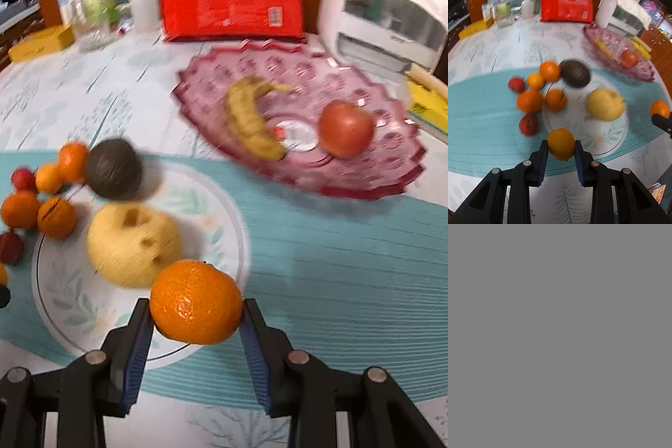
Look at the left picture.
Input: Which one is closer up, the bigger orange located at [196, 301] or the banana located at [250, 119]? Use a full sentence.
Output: Of the bigger orange located at [196, 301] and the banana located at [250, 119], the one in front from the camera's view is the bigger orange.
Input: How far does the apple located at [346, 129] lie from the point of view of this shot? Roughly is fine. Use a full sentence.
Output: Looking through the camera, the apple located at [346, 129] is about 9 in away.
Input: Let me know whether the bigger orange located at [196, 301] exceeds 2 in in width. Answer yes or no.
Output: No
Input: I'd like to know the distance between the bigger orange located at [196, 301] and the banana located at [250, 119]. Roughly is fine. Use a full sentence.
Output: The straight-line distance between the bigger orange located at [196, 301] and the banana located at [250, 119] is 8 in.
